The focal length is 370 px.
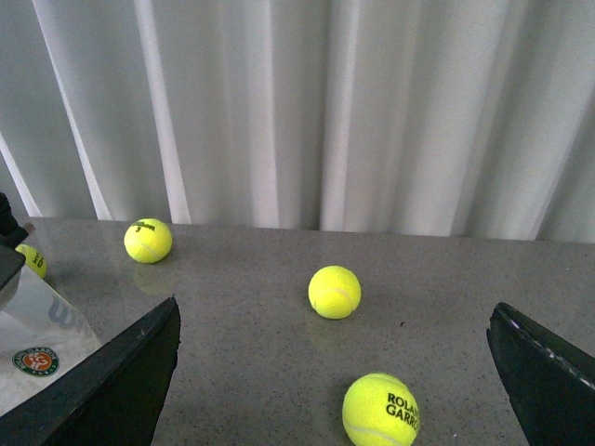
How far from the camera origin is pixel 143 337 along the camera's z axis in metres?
0.081

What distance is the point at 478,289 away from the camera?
0.548 meters

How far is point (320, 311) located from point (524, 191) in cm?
44.0

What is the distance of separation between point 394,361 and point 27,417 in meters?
0.419

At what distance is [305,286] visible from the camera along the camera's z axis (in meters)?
0.543

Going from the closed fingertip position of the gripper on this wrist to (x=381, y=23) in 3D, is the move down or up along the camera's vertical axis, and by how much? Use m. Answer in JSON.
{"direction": "up", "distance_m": 0.303}

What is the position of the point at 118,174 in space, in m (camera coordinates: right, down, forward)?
(-0.319, -0.095, 0.655)

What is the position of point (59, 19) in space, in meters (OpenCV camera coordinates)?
(-0.329, -0.286, 0.505)

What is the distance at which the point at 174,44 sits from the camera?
1.715 feet

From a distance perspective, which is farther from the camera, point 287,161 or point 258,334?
point 287,161

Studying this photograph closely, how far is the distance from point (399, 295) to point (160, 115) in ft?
1.481

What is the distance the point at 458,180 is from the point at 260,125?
0.344 m

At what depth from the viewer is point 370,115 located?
1.883 ft

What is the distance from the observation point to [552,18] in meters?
0.509

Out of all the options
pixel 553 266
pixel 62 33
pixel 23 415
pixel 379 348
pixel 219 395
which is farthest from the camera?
pixel 553 266

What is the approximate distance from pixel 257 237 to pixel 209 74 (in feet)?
0.912

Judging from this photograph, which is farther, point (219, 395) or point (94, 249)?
point (94, 249)

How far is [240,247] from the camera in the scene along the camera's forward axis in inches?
24.91

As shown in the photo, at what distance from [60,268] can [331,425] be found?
1.540 ft

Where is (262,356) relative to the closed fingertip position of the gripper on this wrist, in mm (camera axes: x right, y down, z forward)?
(-49, 128, 330)

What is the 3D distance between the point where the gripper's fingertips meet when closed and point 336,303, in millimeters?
364

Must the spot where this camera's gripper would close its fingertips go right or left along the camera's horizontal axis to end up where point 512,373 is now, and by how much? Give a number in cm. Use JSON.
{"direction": "right", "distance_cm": 4.4}

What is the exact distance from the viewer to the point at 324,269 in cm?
48.2

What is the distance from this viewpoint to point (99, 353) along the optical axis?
0.250 feet

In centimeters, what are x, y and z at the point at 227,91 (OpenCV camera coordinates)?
(-11.4, -21.9, 59.4)

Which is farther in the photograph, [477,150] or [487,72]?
[477,150]

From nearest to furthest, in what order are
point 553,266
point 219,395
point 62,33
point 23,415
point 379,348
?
point 23,415
point 219,395
point 379,348
point 62,33
point 553,266
